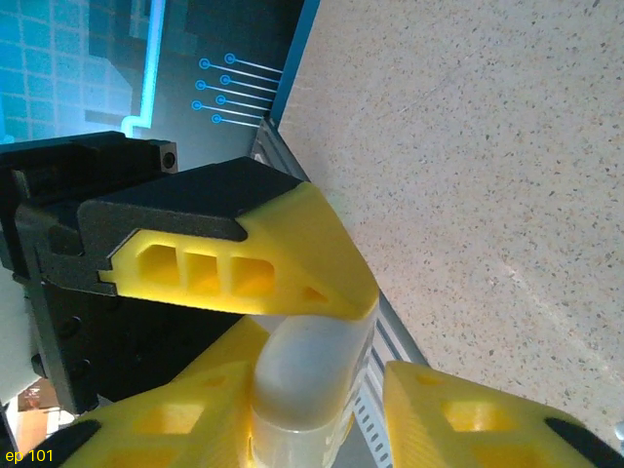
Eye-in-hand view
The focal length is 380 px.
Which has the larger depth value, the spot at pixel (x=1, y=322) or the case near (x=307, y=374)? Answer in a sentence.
Of the spot at pixel (x=1, y=322) and the case near (x=307, y=374), the one farther from the camera is the spot at pixel (x=1, y=322).
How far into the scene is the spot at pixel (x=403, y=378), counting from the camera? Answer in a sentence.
Relative to the camera, the spot at pixel (x=403, y=378) sits at a depth of 7.8 centimetres.
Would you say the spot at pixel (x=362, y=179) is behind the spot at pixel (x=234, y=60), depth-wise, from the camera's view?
no
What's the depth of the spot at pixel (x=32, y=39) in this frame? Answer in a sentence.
From where the picture was taken, the spot at pixel (x=32, y=39) is about 52.7 centimetres away.
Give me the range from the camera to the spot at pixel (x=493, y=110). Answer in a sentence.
The range from the camera to the spot at pixel (x=493, y=110) is 30.9 centimetres.
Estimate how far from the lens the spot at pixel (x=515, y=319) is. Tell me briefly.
The spot at pixel (x=515, y=319) sits 28.9 centimetres from the camera.
